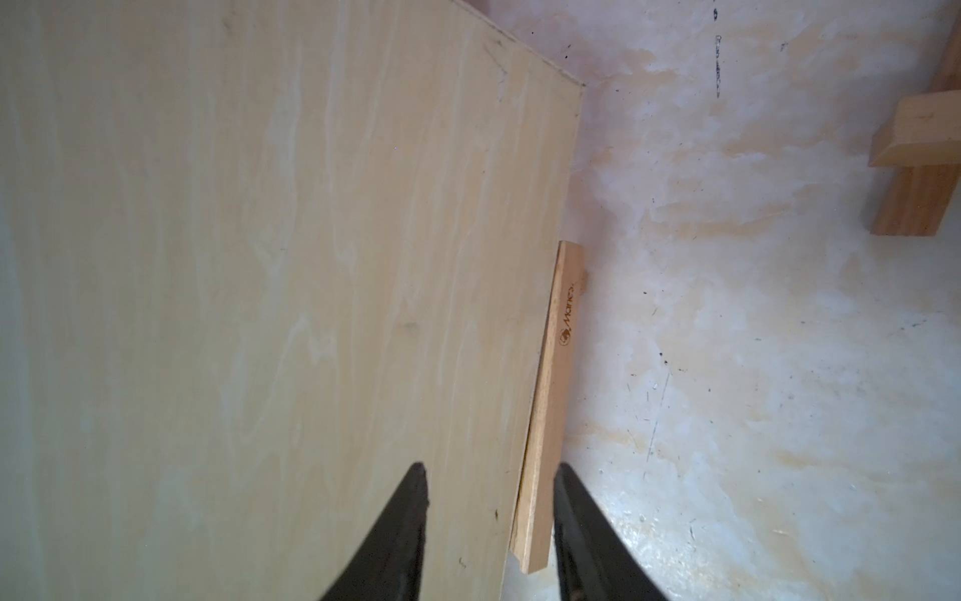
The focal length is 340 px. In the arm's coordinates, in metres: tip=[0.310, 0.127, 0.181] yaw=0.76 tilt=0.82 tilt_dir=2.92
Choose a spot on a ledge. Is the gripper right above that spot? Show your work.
Ledge: pixel (551, 406)
Going straight down, the gripper lands at: (609, 414)
Error right in the image ≈ -0.028 m
Error up in the image ≈ 0.007 m
Image right, in the arm's axes = (cos(yaw), sin(yaw)) = (cos(0.76), sin(0.76)) = (0.725, 0.689)
Image up, in the arm's axes = (-sin(yaw), cos(yaw)) = (-0.689, 0.725)
Move = error right * image right + error up * image up = -0.028 * (0.725, 0.689) + 0.007 * (-0.689, 0.725) = (-0.025, -0.014) m
New position = tip + move = (0.310, 0.127) + (-0.025, -0.014) = (0.285, 0.113) m
Length of the move = sqrt((-0.025)^2 + (-0.014)^2) = 0.029 m
Lined up (within 0.02 m)? 0.029 >= 0.02, so no
